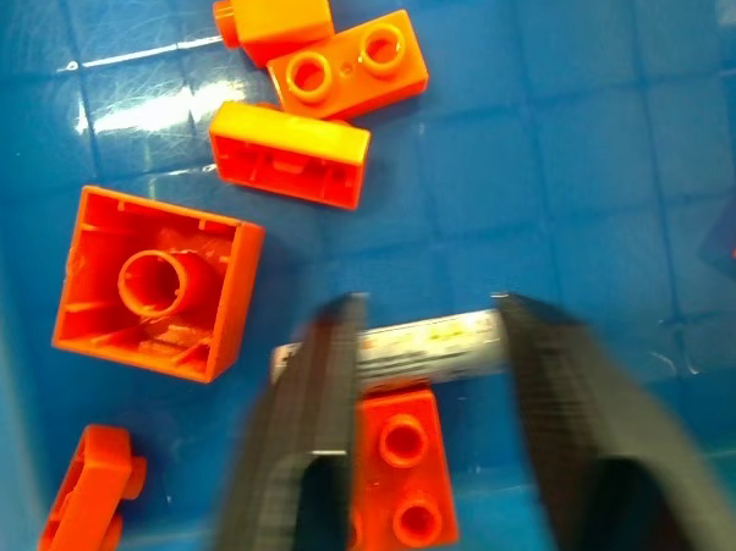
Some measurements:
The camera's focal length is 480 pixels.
Find out if the orange brick near (400, 472) is farther than 2 inches from the camera

yes

How far away from the viewer does the spot at (71, 193) sit?

roughly 4.7 inches

how far between the orange brick near (400, 472) and the spot at (556, 121)

roughly 3.6 inches

Quick one: depth of the spot at (390, 530)?

roughly 4.1 inches

How much distance separates the camera from the spot at (622, 336)?

roughly 4.9 inches

Quick check: how far is the spot at (390, 530) from the spot at (135, 397)?

roughly 2.8 inches

Distance of the spot at (556, 121) from the lens?

roughly 4.8 inches

distance from the spot at (724, 428) to the spot at (322, 9)?

roughly 5.7 inches

